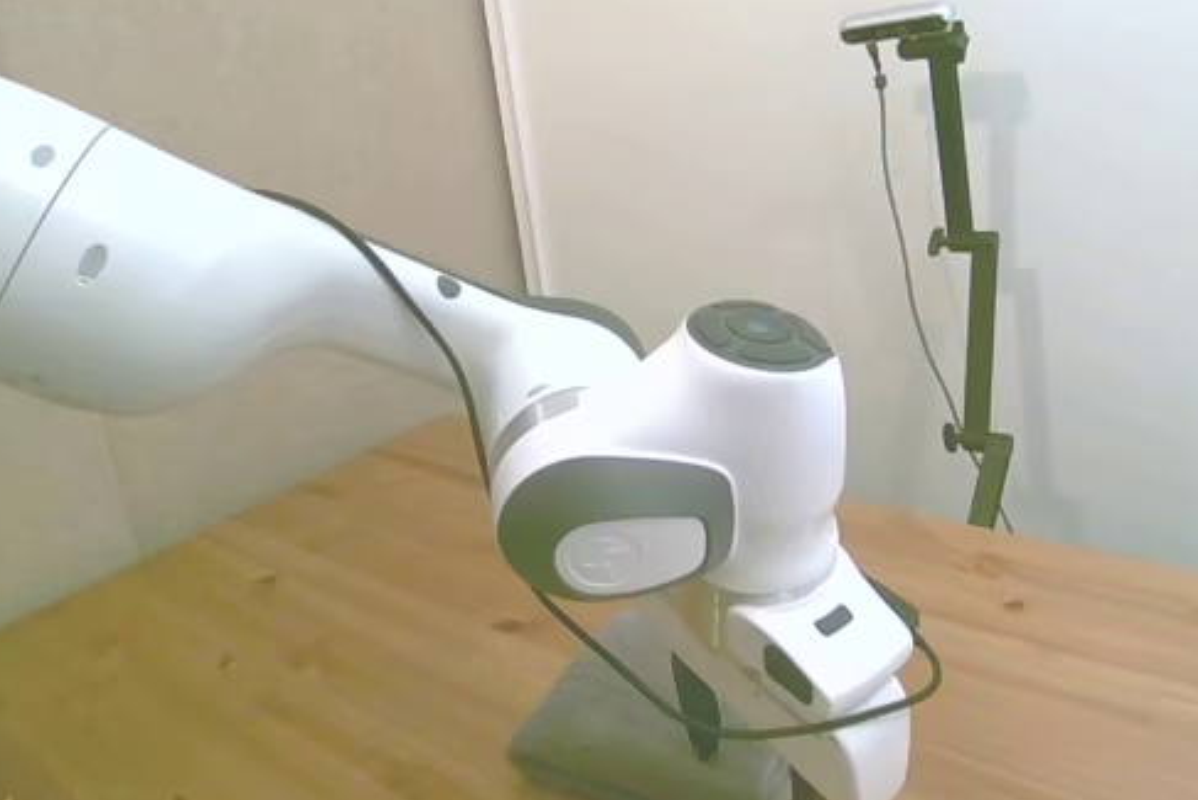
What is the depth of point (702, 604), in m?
0.501
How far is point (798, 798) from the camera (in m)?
0.552
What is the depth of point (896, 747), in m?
0.484
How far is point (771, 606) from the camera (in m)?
0.482
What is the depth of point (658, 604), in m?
0.600
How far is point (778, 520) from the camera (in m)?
0.456
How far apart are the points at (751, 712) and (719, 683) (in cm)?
2.7
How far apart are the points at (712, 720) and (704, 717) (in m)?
0.010
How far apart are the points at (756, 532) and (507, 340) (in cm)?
16.4
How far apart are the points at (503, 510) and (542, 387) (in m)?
0.066
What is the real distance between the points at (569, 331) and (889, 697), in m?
0.245
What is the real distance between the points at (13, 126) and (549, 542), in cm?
26.6
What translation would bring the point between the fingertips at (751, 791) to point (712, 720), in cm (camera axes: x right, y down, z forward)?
-2.3, -3.8, 1.8
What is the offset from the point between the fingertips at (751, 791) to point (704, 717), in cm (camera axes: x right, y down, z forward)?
-2.9, -4.3, 1.1
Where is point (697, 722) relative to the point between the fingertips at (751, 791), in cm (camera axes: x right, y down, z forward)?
-3.4, -4.1, 0.8
